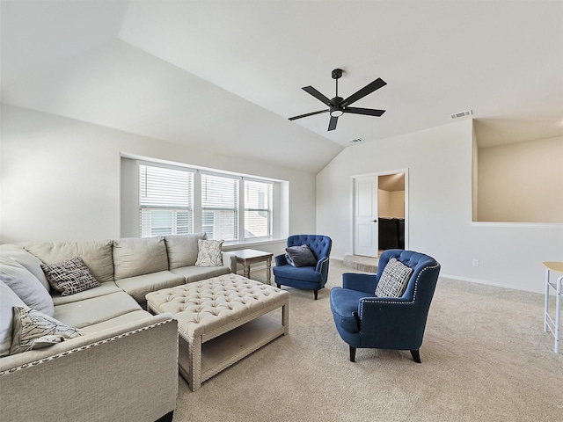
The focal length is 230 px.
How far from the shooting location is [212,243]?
11.7 feet

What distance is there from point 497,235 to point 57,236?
6660mm

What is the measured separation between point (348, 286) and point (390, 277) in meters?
0.57

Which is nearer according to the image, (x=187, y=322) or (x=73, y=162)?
(x=187, y=322)

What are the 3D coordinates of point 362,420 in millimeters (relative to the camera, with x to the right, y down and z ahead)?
(494, 1273, 1365)

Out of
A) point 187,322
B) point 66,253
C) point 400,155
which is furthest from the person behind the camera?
point 400,155

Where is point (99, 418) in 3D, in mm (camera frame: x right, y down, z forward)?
(-832, 953, 1031)

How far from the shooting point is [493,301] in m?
3.22

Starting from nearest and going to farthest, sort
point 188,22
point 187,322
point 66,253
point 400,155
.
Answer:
1. point 187,322
2. point 188,22
3. point 66,253
4. point 400,155

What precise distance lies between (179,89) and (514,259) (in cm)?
580

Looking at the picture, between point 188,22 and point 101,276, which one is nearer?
point 188,22

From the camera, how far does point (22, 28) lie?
1740mm

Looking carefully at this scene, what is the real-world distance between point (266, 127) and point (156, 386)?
12.7 ft

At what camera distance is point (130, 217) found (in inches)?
141

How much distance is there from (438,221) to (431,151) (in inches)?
56.3

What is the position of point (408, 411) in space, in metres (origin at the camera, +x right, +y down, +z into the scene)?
(0.80, 1.27, 1.42)

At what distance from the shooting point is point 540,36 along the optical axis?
2.18 m

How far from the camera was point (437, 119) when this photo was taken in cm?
411

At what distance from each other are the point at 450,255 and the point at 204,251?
15.0 ft

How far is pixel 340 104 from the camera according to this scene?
100 inches

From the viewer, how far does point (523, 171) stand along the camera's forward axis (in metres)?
5.06

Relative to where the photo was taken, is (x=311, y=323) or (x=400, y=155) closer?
(x=311, y=323)

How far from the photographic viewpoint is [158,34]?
2.17 m
